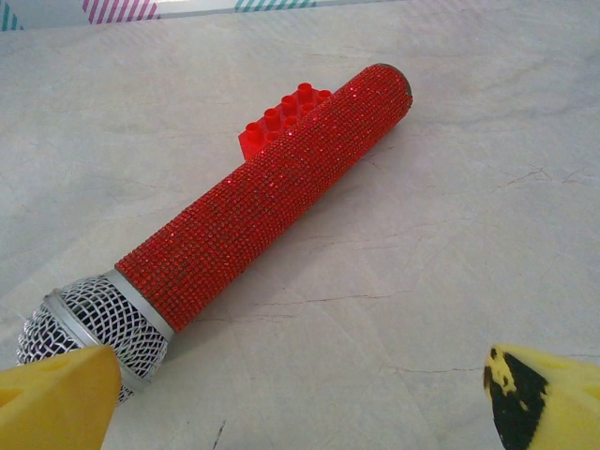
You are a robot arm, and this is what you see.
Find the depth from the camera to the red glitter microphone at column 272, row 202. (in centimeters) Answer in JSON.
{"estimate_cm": 16.8}
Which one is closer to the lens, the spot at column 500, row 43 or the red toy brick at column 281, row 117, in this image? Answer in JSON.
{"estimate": "red toy brick at column 281, row 117"}
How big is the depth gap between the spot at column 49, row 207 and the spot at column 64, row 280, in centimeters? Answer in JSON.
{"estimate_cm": 3.6}
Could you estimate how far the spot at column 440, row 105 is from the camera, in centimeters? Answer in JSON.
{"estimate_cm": 25.0}
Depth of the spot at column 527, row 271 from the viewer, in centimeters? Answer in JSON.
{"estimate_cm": 17.0}
